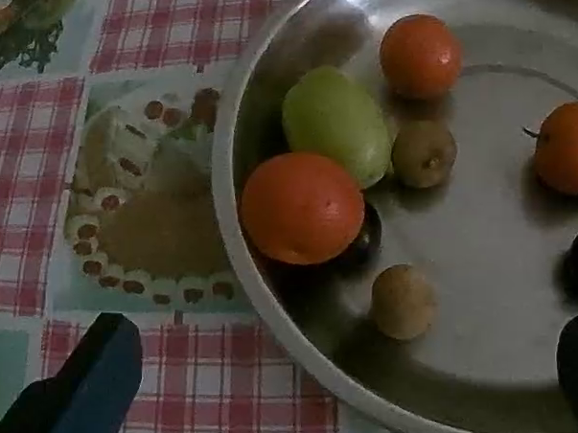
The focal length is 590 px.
the small brown fruit @ (425,149)_width (centimetres)	2.5
the round steel tray depth (centimetres)	27.9
